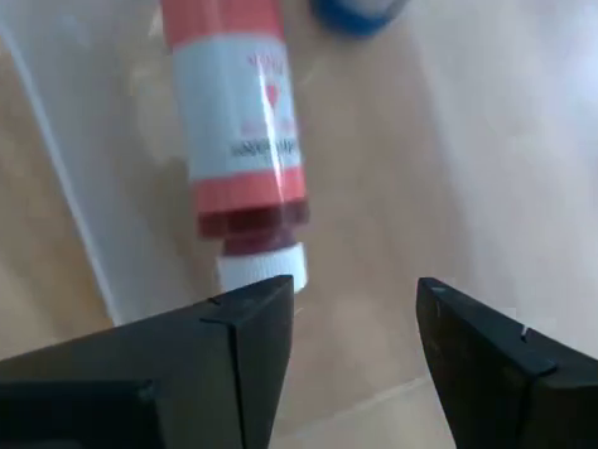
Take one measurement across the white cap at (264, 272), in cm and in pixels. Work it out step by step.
Physical size: about 2.5 cm
Edge pixels: (219, 279), (305, 266)
Apparent size = sqrt((305 - 219)^2 + (279 - 266)^2) = 87 px
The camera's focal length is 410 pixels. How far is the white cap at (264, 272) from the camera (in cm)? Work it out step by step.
Depth = focal length * physical size / apparent size = 410 * 2.5 / 87 = 11.8 cm
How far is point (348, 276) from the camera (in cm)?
16.3
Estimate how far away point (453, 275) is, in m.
0.175
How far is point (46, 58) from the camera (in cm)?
13.1
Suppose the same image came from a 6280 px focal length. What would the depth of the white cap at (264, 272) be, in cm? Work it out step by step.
Depth = focal length * physical size / apparent size = 6280 * 2.5 / 87 = 180.5 cm
